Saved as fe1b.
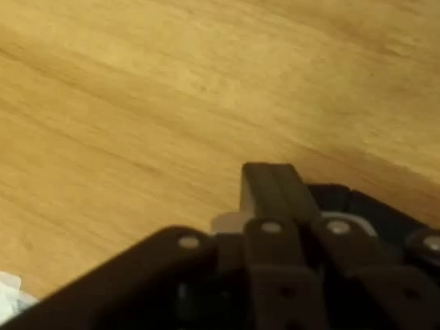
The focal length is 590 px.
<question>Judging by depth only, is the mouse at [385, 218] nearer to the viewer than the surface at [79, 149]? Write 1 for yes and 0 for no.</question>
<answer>1</answer>
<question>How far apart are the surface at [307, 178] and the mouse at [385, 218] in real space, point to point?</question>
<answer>About 0.027 meters, straight-line.</answer>
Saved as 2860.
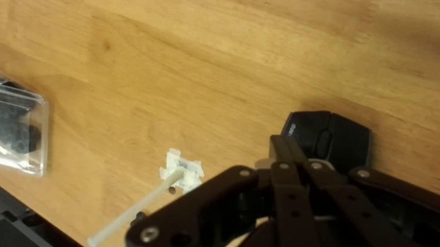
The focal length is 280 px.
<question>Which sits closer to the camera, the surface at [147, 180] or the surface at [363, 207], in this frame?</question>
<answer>Should be the surface at [363, 207].</answer>
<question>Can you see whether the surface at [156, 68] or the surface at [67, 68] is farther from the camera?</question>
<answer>The surface at [67, 68] is further away.</answer>
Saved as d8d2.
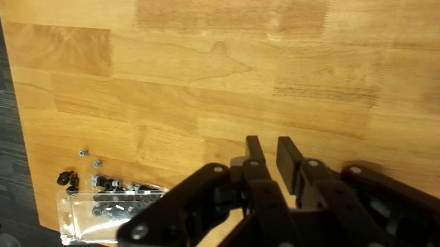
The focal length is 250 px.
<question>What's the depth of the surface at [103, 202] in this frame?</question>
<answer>Estimated at 0.502 meters.</answer>
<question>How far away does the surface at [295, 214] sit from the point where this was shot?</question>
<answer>It's 0.096 meters away.</answer>
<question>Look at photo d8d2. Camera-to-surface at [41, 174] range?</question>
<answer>Depth: 0.550 meters.</answer>
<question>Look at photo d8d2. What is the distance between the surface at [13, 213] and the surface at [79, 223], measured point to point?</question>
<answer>My estimate is 2.025 meters.</answer>
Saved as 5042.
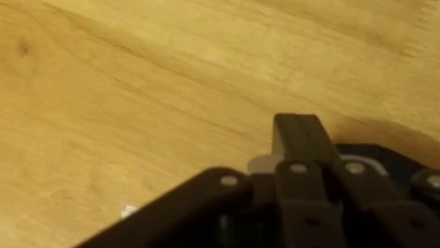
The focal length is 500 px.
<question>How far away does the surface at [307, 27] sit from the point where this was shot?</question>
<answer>0.235 meters from the camera.</answer>
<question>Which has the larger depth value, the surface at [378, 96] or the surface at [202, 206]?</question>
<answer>I think the surface at [378, 96].</answer>
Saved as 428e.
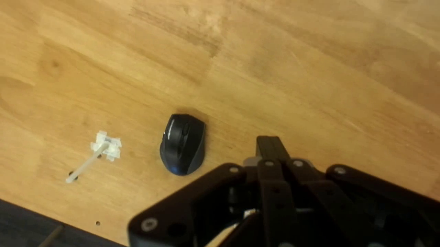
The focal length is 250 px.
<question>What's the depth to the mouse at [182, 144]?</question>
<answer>It's 0.378 meters away.</answer>
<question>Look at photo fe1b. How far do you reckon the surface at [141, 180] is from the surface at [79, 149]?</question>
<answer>Approximately 0.028 meters.</answer>
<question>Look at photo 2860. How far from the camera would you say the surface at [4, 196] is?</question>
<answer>Around 1.941 meters.</answer>
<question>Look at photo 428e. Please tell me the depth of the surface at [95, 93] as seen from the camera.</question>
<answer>Roughly 0.389 meters.</answer>
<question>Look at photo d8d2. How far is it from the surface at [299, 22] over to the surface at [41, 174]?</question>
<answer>It's about 0.592 meters.</answer>
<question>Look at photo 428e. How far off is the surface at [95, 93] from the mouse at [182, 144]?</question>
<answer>Close to 0.157 meters.</answer>
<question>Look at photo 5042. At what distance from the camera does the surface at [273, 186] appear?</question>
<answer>Around 0.127 meters.</answer>
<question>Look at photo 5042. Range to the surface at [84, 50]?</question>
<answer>It's roughly 0.284 meters from the lens.</answer>
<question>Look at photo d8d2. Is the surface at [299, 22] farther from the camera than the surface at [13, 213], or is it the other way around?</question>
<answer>The surface at [13, 213] is the farther one.</answer>
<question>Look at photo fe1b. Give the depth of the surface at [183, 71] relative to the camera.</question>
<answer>Maybe 0.203 meters.</answer>
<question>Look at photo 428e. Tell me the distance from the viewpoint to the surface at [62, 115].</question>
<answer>Around 0.400 meters.</answer>
